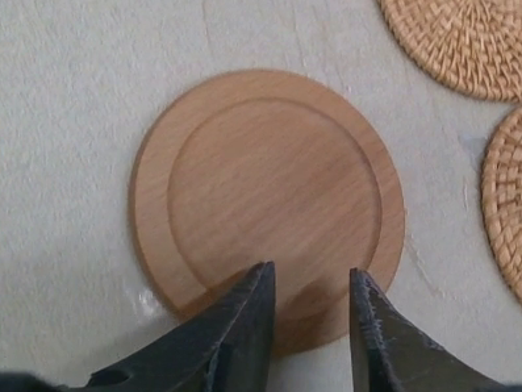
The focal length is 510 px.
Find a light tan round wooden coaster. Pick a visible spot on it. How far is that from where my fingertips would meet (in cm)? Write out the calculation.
Where the fingertips would meet: pixel (310, 278), depth ≈ 14.8 cm
Light tan round wooden coaster: pixel (261, 169), depth ≈ 16.4 cm
Ahead = object depth − fingertip depth = 16.4 − 14.8 = 1.6 cm
Right of the fingertips ≈ -1.7 cm
Down from the fingertips ≈ -3.2 cm
Straight-line distance = √(ahead² + right² + down²) = √(1.6² + (-1.7)² + (-3.2)²) = 4.0 cm
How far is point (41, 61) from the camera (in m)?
0.146
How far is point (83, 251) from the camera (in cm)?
14.0
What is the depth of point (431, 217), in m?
0.193
